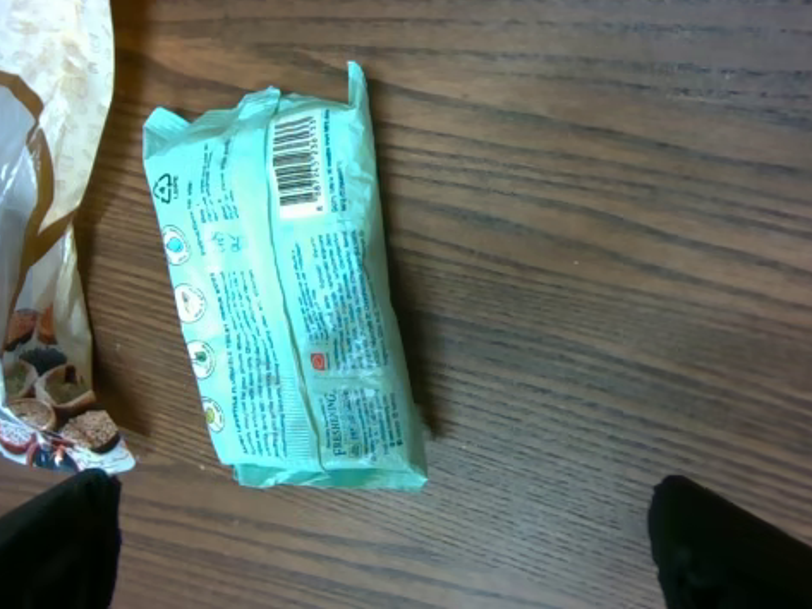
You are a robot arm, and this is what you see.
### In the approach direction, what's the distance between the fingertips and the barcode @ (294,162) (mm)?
83 mm

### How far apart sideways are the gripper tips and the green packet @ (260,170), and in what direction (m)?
Left: 0.039 m

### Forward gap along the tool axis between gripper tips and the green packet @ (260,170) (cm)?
8.5 cm

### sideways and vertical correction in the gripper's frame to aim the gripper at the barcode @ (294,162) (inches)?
Left: 1.1 in, up: 1.6 in

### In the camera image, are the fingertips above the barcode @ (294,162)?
No

